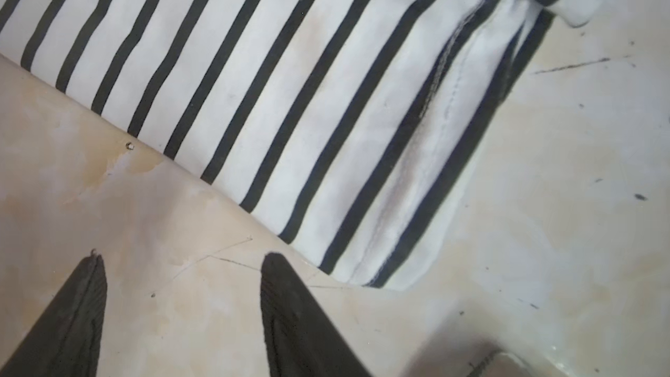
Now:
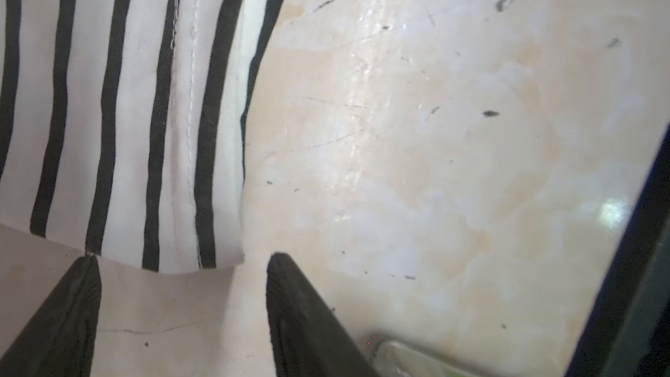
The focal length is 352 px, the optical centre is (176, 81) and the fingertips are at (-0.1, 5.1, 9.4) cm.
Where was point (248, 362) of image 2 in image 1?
[374, 334]
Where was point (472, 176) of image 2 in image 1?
[610, 241]
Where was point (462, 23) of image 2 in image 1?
[640, 122]
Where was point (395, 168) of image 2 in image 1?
[551, 214]
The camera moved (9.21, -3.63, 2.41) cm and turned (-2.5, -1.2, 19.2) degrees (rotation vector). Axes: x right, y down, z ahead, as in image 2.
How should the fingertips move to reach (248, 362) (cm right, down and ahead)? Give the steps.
Match in image 1: (374, 334)
Lens distortion: small
With the camera's turn undone = (374, 334) rotated by (2.5, 1.2, -19.2) degrees = (448, 237)
Disparity in x = 448 − 248 = 200 px
Pixels from centre = 448 − 176 = 272 px
Depth = (focal length × move right − pixels from centre × move ahead) / disparity = (352 × 9.21 − 272 × 2.41) / 200 = (3241.92 − 655.52) / 200 = 2586.4 / 200 = 12.9 cm
Right of the camera ≈ 2.7 cm
Down from the camera ≈ 9.6 cm
From the fingertips = (right, down, depth) − fingertips = (2.7, 9.6, 12.9) − (-0.1, 5.1, 9.4) = (2.8, 4.5, 3.5) cm
Is that point where the fingertips would close? no
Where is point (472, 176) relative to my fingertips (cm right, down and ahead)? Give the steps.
Match in image 1: (610, 241)
Lens distortion: small
With the camera's turn undone = (610, 241) rotated by (2.5, 1.2, -19.2) degrees = (651, 73)
Disparity in x = 651 − 472 = 179 px
Pixels from centre = 651 − 176 = 475 px
Depth = (focal length × move right − pixels from centre × move ahead) / disparity = (352 × 9.21 − 475 × 2.41) / 179 = (3241.92 − 1144.75) / 179 = 2097.17 / 179 = 11.7 cm
Right of the camera ≈ 9.9 cm
Down from the camera ≈ 3.0 cm
From the fingertips = (right, down, depth) − fingertips = (9.9, 3.0, 11.7) − (-0.1, 5.1, 9.4) = (10.0, -2.1, 2.3) cm
Is that point where the fingertips would close? no
